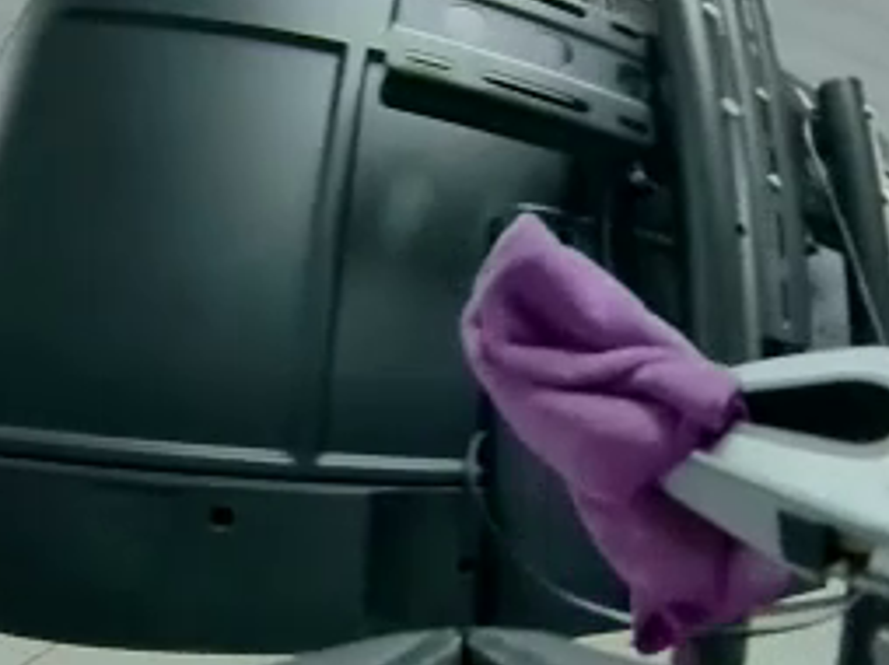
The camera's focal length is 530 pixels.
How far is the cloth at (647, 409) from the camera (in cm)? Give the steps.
Actual span ≈ 6.8 cm
Opposite edges: (548, 471), (720, 365)
Span in the image = √((720 − 548)² + (471 − 365)²) = 202 px
Depth = focal length × actual span ÷ span in the image = 530 × 6.8 ÷ 202 = 17.8 cm
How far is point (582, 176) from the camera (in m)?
0.42
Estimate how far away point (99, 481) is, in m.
0.27
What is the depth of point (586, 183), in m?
0.41
